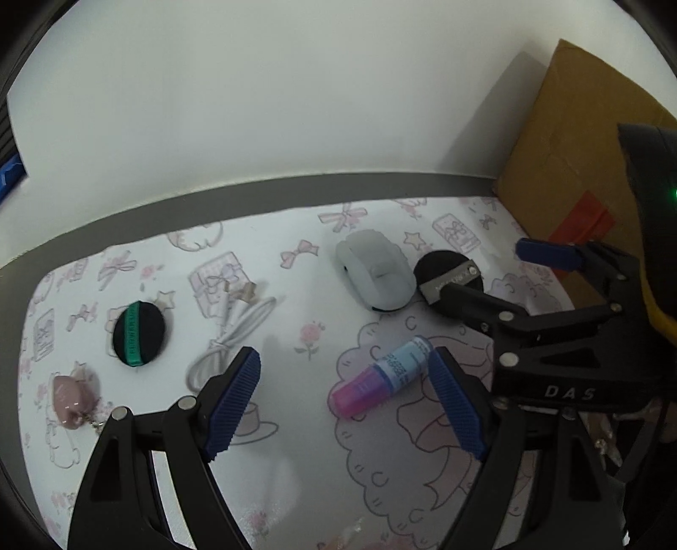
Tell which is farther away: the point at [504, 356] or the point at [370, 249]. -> point at [370, 249]
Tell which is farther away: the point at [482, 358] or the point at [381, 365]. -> point at [482, 358]
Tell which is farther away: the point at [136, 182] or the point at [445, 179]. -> point at [445, 179]
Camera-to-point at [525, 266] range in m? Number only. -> 0.206
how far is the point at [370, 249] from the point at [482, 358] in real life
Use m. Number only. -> 0.104
